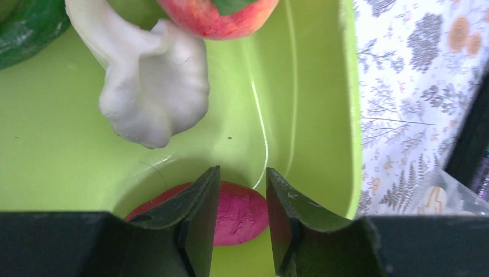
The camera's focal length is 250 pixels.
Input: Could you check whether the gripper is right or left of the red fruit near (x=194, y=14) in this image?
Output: right
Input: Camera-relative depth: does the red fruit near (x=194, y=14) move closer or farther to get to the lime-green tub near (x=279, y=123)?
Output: farther
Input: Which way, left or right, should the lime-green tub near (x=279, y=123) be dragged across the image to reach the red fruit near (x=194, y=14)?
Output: left
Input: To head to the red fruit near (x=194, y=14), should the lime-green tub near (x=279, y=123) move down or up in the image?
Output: up
